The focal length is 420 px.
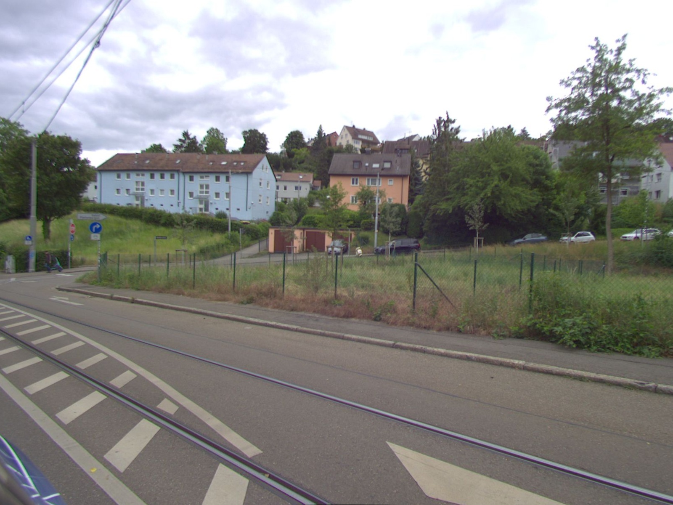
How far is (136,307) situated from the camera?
1344 centimetres

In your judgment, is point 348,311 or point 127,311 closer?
point 348,311

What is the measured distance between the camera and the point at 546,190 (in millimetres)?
47102

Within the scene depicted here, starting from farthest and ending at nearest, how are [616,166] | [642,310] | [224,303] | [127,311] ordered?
[616,166]
[224,303]
[127,311]
[642,310]

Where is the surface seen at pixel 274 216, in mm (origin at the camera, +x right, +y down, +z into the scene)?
(-9981, -5620, 68860)

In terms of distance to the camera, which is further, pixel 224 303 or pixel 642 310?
pixel 224 303

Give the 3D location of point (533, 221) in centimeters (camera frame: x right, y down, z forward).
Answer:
(2209, -338, 4641)

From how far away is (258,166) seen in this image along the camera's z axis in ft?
235

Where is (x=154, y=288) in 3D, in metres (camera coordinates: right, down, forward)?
(-7.39, 1.44, 17.35)

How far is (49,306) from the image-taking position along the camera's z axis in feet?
43.4

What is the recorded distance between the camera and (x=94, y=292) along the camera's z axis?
1827 centimetres

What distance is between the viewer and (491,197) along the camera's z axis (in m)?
39.8

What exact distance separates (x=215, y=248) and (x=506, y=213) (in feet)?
101

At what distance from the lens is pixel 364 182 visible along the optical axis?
65494 mm

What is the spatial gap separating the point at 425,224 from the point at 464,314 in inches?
1524

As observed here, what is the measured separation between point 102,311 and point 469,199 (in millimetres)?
34437

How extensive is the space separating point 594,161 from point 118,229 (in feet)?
176

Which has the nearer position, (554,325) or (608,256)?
(554,325)

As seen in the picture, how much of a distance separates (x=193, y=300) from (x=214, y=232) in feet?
146

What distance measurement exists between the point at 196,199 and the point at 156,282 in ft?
184

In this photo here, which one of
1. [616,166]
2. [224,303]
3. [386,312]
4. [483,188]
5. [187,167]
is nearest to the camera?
[386,312]

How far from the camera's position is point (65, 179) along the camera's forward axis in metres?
49.9

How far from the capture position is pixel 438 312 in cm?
900
